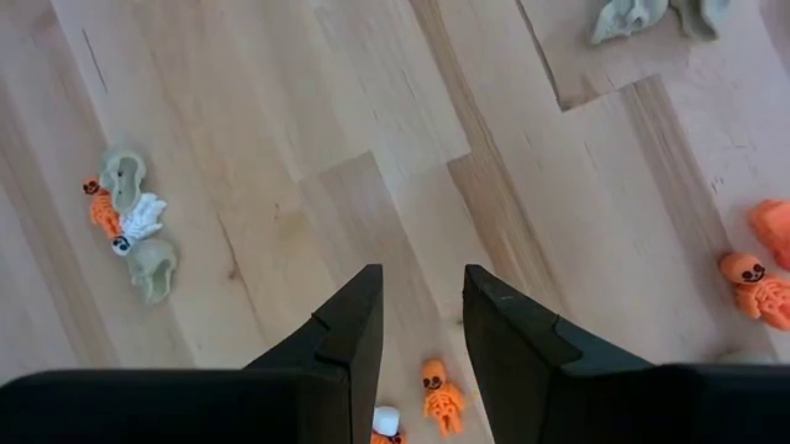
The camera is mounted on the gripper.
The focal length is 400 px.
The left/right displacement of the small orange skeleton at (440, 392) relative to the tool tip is 0.01 meters right.
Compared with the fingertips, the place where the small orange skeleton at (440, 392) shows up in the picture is lower.
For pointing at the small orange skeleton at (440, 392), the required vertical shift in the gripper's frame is down.
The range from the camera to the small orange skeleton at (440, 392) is 0.19 meters.
